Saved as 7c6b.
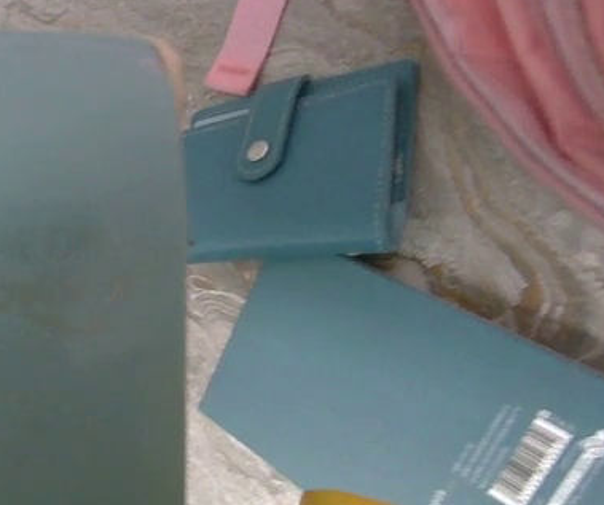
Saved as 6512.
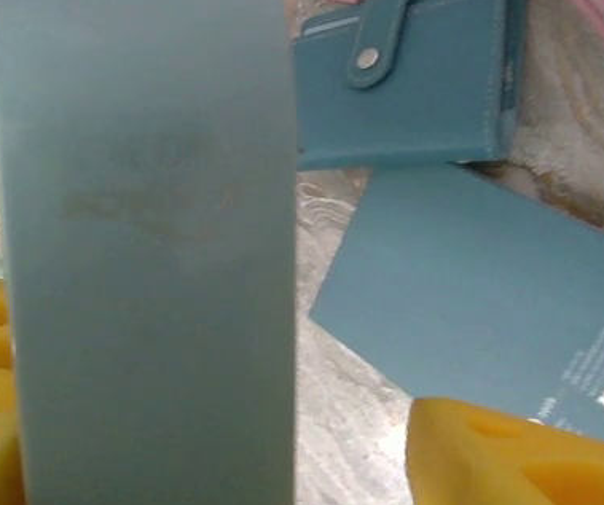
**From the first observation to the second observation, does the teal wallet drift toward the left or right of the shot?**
right

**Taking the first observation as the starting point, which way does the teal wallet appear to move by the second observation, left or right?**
right

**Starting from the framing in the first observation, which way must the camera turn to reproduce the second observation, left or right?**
left

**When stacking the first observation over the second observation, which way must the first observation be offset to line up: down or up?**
up

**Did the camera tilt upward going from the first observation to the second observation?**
no

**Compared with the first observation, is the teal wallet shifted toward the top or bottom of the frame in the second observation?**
top

